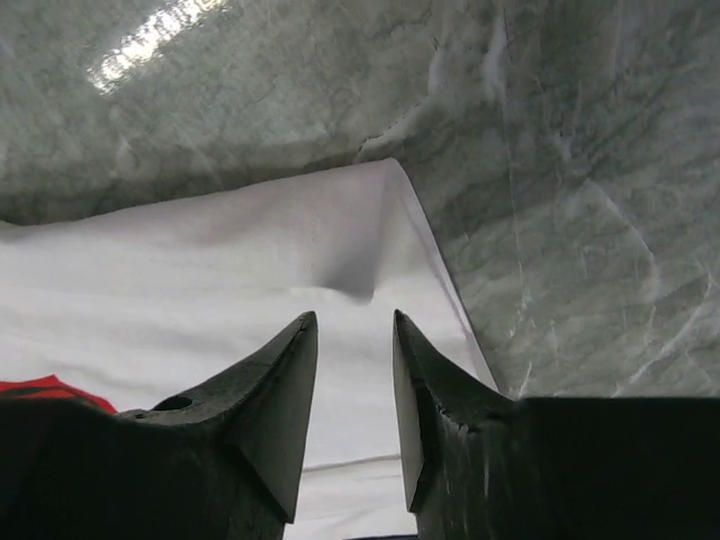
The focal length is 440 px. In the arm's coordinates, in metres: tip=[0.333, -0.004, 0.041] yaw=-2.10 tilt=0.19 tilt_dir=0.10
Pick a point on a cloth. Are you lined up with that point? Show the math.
Cloth: pixel (131, 304)
Spot straight below the gripper: (364, 264)
Gap right in the picture ≈ -0.105 m
Gap up in the picture ≈ -0.029 m
Picture right, in the arm's axes = (cos(yaw), sin(yaw)) = (cos(-2.10), sin(-2.10)) = (-0.505, -0.863)
Picture up, in the arm's axes = (-sin(yaw), cos(yaw)) = (0.863, -0.505)
Move = gap right × picture right + gap up × picture up = -0.105 × (-0.505, -0.863) + (-0.029) × (0.863, -0.505) = (0.028, 0.105) m
Goal = tip + move = (0.333, -0.004) + (0.028, 0.105) = (0.361, 0.101) m
Distance to move = √(0.028² + 0.105²) = 0.109 m
Lined up (within 0.02 m)? 0.109 ≥ 0.02, so no
